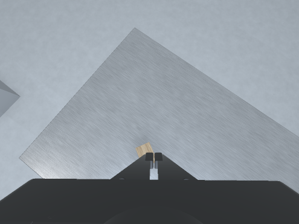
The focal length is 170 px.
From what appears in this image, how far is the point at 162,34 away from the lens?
1555mm

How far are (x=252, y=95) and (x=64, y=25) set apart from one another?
1802 millimetres

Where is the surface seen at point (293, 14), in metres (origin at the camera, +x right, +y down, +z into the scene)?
(1.416, -0.966, 1.640)

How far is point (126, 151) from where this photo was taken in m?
0.472

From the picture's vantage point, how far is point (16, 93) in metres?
1.394

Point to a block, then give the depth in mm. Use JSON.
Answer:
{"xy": [144, 149], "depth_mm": 417}

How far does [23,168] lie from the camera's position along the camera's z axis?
1.315 metres

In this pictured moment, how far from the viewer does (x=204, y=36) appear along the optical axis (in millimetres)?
1565

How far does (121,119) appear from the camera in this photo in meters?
0.487

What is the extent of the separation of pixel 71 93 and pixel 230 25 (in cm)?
159.7

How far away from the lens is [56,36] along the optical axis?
1519mm

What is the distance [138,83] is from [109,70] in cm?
9.7

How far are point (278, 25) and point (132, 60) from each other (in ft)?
5.989

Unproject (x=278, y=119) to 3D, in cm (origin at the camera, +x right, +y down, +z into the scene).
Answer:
(108.0, 5.9, 144.4)

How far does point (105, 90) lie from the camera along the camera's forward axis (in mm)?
500
